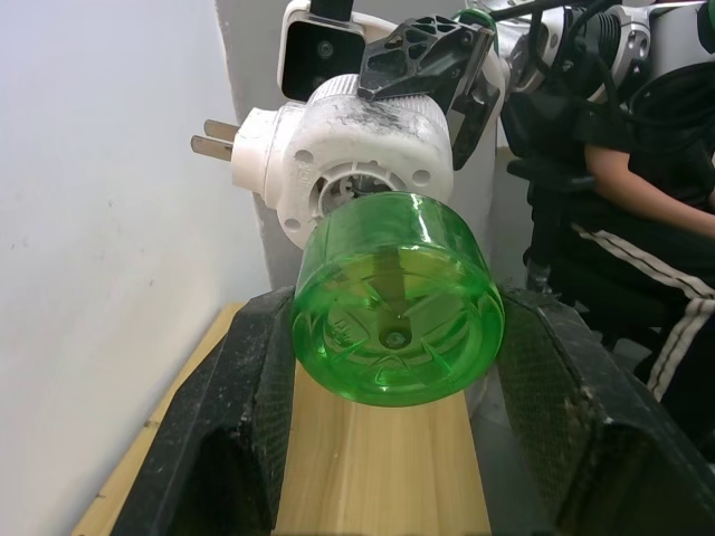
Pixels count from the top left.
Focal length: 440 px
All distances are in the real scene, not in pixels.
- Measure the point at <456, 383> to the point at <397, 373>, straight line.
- 1.3 cm
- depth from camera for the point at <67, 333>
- 36.3 cm
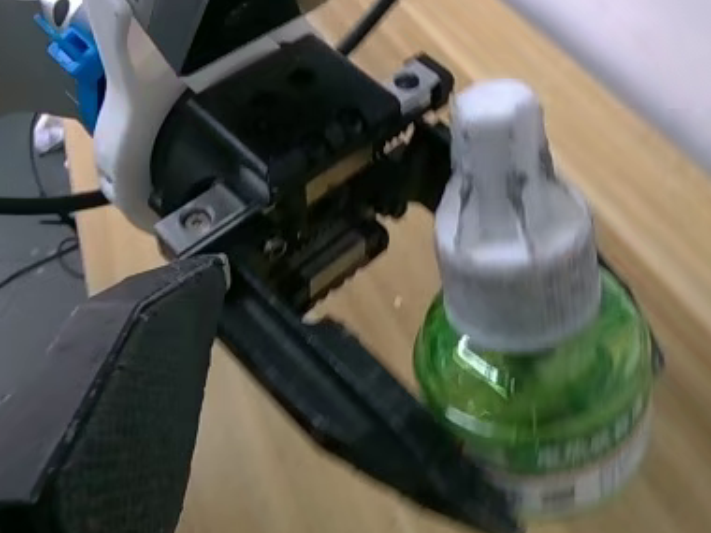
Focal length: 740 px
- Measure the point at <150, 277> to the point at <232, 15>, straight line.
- 5.8 cm
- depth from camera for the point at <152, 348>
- 8.0 cm
